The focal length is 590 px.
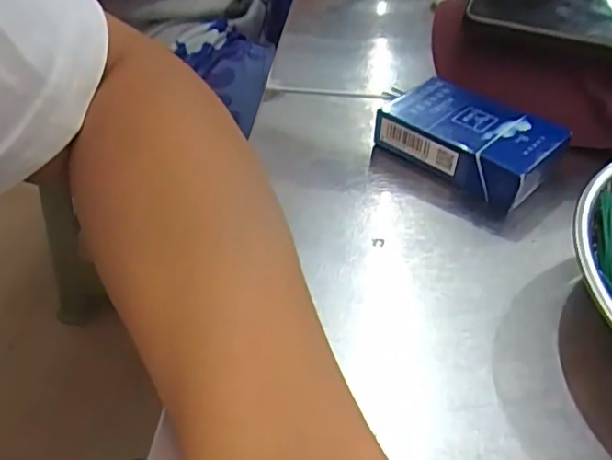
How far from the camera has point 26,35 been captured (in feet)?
0.78

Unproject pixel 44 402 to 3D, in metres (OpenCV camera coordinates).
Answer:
(-0.540, 0.356, 1.227)

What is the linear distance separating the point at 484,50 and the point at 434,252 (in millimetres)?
147

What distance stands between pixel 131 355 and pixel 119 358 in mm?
36

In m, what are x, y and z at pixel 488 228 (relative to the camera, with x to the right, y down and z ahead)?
(0.091, -0.001, 0.297)

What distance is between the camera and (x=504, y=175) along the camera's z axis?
11.82 inches

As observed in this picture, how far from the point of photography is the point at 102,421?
4.027 feet

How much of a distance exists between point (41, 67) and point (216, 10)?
2.080 ft

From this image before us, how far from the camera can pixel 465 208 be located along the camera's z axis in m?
0.31

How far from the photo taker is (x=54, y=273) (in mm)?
1152

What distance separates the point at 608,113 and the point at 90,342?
1.08 meters

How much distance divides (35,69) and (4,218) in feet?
3.37

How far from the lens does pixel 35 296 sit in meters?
1.19

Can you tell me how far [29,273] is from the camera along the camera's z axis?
3.862 feet

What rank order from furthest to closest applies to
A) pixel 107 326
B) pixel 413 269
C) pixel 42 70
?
pixel 107 326 > pixel 413 269 > pixel 42 70

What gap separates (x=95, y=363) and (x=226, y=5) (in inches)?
29.85

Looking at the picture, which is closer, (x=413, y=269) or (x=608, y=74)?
(x=413, y=269)

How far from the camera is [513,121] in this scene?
319 millimetres

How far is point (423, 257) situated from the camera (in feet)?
0.90

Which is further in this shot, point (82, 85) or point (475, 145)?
point (475, 145)

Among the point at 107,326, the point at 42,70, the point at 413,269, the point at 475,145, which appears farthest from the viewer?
the point at 107,326

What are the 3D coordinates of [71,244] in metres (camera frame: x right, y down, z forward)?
(-0.428, 0.026, 1.081)

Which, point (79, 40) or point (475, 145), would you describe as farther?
point (475, 145)
